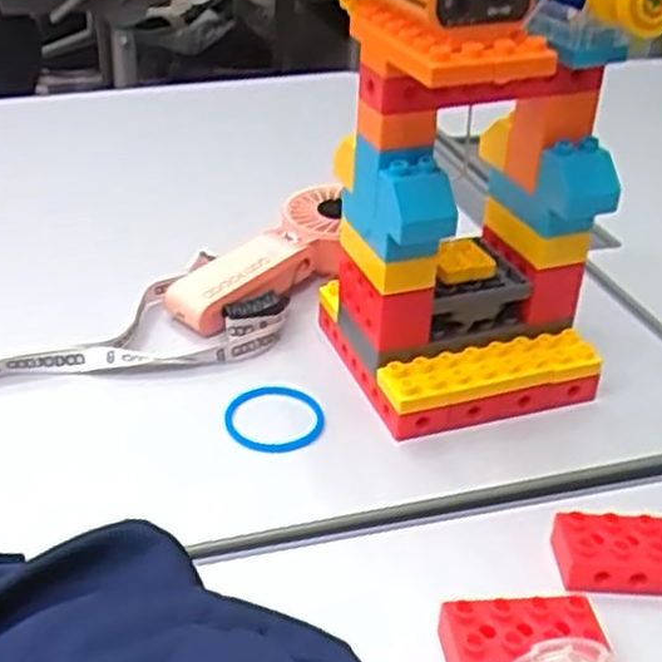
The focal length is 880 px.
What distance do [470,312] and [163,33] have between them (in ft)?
7.840

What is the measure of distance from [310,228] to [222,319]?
0.099 meters

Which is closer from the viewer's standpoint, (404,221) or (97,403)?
(404,221)

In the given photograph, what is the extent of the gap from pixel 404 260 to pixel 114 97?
24.31 inches

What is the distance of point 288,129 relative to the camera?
3.691 ft

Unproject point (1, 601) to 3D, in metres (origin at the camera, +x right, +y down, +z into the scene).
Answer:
(-0.093, 0.076, 0.246)

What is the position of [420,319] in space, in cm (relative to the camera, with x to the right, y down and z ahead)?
(4.9, -0.7, 49.5)

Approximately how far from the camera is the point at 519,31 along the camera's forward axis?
40.5cm

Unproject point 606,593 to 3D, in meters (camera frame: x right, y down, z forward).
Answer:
(0.123, 0.118, 0.412)

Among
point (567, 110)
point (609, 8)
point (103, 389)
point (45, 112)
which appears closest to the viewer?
point (609, 8)

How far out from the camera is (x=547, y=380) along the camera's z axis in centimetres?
50.8

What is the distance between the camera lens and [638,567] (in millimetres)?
415

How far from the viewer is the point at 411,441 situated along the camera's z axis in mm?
501

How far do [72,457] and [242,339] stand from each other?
135 mm

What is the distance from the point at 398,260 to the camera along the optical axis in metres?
0.459

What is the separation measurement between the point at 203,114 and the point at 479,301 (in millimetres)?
633

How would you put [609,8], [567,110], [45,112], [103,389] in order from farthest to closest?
[45,112], [103,389], [567,110], [609,8]

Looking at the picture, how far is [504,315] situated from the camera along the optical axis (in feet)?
1.696

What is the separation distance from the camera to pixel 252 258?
0.599 m

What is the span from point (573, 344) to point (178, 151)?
712 millimetres

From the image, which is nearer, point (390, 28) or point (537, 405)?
point (390, 28)

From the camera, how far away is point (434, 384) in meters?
0.487

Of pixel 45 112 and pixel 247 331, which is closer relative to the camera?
pixel 247 331
